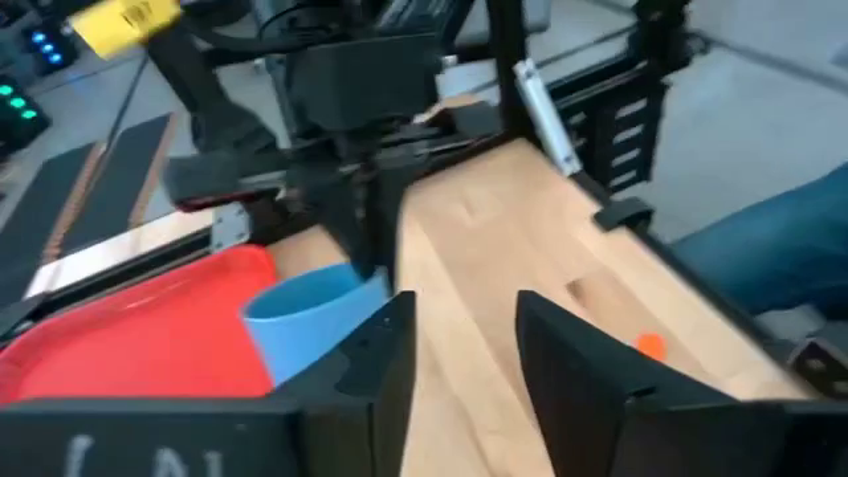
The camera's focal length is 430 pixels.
Q1. From this vantage point, how far off is the blue cup? Measure in m. Format: JSON
A1. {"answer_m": 0.198}

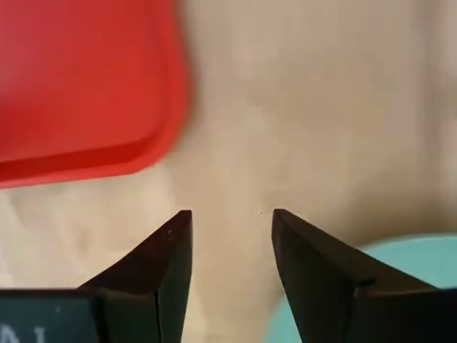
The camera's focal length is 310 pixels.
Q2. From this vantage point, how far off is the red tray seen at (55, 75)? Measure in m. Format: JSON
A2. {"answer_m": 0.250}

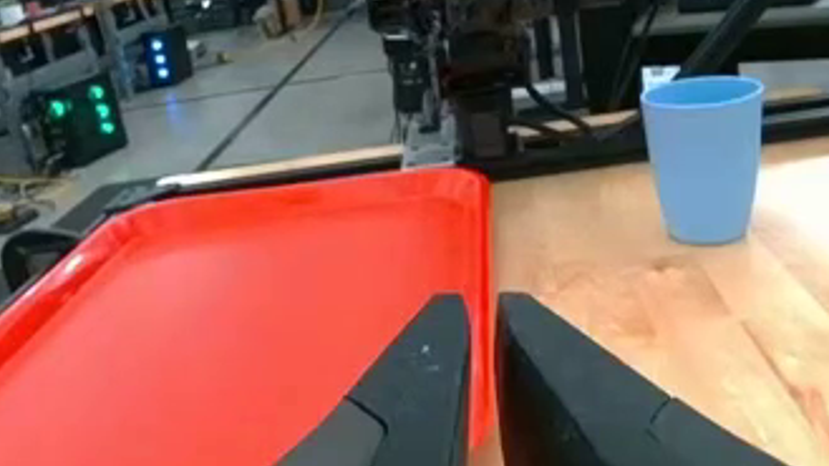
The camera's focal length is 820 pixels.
Q3. From this vantage point, how far off is the blue cup? Measure in m. Format: JSON
A3. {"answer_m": 0.510}

